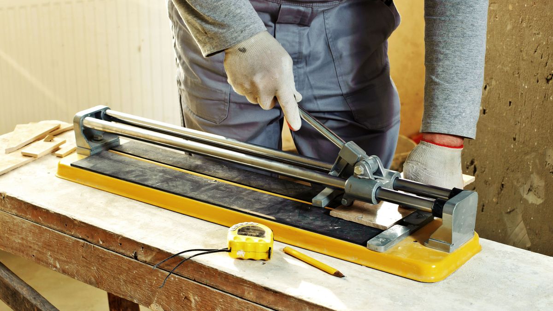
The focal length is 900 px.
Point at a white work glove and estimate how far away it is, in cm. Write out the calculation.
Pixel: (264, 74)
Edges: (238, 44), (301, 126)
Apparent size = √((301 − 238)² + (126 − 44)²) = 103 px
Actual size ≈ 17.6 cm
Distance = focal length × actual size / apparent size = 900 × 17.6 / 103 = 153.8 cm
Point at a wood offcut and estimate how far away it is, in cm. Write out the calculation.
Pixel: (28, 134)
Edges: (6, 145), (58, 123)
Apparent size = √((58 − 6)² + (145 − 123)²) = 56 px
Actual size ≈ 12.3 cm
Distance = focal length × actual size / apparent size = 900 × 12.3 / 56 = 197.7 cm
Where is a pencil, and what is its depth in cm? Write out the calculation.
Pixel: (313, 261)
Edges: (284, 248), (344, 276)
Apparent size = √((344 − 284)² + (276 − 248)²) = 66 px
Actual size ≈ 10.0 cm
Distance = focal length × actual size / apparent size = 900 × 10.0 / 66 = 136.4 cm
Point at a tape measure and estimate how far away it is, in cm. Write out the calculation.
Pixel: (237, 245)
Edges: (154, 267), (273, 236)
Apparent size = √((273 − 154)² + (267 − 236)²) = 123 px
Actual size ≈ 18.7 cm
Distance = focal length × actual size / apparent size = 900 × 18.7 / 123 = 136.8 cm
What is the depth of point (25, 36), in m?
2.61
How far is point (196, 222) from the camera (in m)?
1.50
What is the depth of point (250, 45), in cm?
152.9
